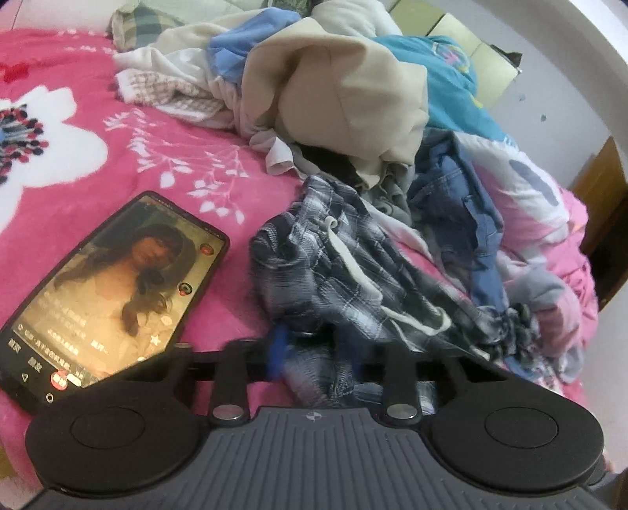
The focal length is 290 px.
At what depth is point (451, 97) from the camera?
0.519 meters

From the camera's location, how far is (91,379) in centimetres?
8.4

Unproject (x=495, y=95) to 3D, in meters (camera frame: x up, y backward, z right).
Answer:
(1.166, -1.579, 1.288)

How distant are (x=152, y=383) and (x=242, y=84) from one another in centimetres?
35.1

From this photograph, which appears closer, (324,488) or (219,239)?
(324,488)

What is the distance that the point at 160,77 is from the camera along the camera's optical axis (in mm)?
284

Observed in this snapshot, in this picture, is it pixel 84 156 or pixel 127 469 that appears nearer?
pixel 127 469

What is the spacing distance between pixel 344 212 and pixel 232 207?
133mm

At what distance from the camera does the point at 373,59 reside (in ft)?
0.939

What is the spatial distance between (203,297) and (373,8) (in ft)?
3.180

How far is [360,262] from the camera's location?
0.262 meters

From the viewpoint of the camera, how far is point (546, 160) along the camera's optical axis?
72.70 inches

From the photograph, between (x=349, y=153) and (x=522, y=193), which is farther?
(x=522, y=193)

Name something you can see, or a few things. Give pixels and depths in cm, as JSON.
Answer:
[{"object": "phone", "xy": [114, 290], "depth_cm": 11.6}, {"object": "pink flowered blanket", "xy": [118, 157], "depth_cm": 18.8}, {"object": "beige garment", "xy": [345, 90], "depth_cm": 31.1}]

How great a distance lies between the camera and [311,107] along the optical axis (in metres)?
0.338

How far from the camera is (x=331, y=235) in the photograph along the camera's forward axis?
0.240 m

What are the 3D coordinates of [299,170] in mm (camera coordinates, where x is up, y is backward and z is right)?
(127, -415, -24)

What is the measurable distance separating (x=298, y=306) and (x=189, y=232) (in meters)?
0.089
